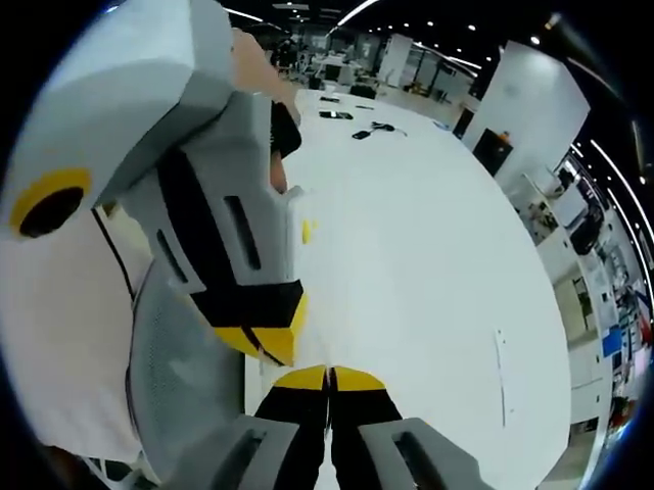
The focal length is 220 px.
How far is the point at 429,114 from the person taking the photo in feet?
13.11

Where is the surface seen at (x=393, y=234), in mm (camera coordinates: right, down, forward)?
(165, -68, 517)

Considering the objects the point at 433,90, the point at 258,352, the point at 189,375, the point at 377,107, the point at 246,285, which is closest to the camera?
the point at 246,285

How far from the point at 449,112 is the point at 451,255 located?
585.4cm

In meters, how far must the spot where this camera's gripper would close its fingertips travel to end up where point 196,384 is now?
0.25

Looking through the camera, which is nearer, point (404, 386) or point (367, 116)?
point (404, 386)

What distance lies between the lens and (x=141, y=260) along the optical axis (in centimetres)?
24.6

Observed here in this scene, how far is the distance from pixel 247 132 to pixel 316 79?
18.288 feet

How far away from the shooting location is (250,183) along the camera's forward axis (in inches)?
2.16

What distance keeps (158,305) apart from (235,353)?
16.1 cm

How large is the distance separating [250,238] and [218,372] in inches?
12.39

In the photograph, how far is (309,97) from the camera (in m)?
1.05

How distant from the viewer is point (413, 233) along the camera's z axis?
0.53 metres

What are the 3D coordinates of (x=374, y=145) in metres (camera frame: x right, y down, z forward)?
(0.190, -0.473, 0.772)

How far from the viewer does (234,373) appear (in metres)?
0.31

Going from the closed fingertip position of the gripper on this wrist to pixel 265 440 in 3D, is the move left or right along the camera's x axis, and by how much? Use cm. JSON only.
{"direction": "left", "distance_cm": 3.0}

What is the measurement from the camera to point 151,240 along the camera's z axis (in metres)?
0.07

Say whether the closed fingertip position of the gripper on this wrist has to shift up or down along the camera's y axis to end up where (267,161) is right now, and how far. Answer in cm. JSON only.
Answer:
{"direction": "up", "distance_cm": 8.3}

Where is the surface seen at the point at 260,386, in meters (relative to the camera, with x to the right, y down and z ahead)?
(-0.107, 0.198, 0.291)

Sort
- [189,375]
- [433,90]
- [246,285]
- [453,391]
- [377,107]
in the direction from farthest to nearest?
1. [433,90]
2. [377,107]
3. [453,391]
4. [189,375]
5. [246,285]

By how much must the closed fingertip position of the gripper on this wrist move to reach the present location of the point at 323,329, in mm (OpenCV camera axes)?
(-19, 63, 239)

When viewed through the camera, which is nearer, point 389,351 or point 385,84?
point 389,351

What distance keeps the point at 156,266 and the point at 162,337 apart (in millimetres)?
97

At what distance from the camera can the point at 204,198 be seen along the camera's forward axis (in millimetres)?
61

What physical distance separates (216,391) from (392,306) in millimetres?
356

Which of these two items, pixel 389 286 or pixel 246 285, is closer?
pixel 246 285

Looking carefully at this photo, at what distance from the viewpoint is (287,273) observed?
72 mm
